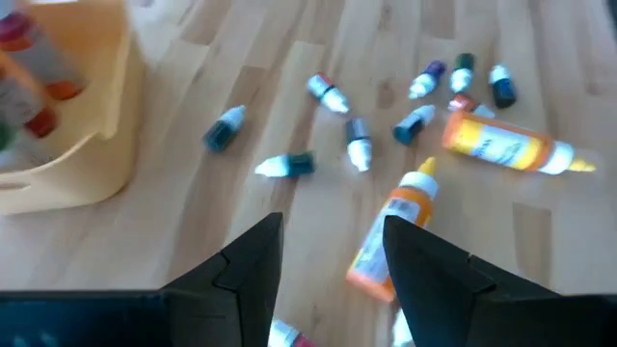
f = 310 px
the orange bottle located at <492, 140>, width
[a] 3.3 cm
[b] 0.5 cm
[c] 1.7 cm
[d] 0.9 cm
a

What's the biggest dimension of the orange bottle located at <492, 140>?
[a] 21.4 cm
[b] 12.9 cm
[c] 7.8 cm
b

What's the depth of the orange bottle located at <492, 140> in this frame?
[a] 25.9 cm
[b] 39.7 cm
a

